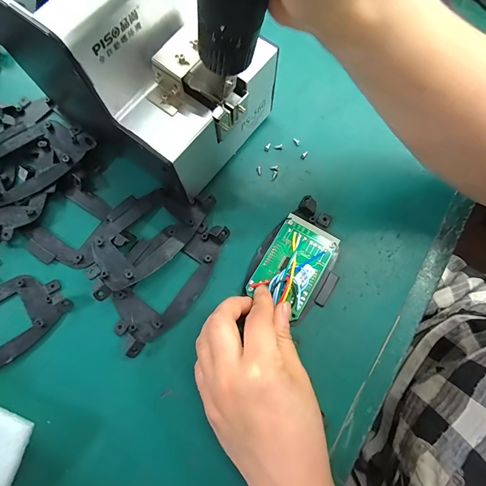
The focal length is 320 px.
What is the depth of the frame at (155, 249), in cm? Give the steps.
Opposite edges: (93, 293), (214, 199)
Real span ≈ 13.3 cm
Apparent span = sqrt((214 - 93)^2 + (293 - 199)^2) = 153 px
Depth = focal length * real span / apparent span = 320 * 13.3 / 153 = 27.8 cm
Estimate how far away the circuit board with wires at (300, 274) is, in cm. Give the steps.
Opposite edges: (318, 227), (273, 302)
Real span ≈ 7.4 cm
Apparent span = sqrt((318 - 273)^2 + (302 - 227)^2) = 87 px
Depth = focal length * real span / apparent span = 320 * 7.4 / 87 = 27.2 cm
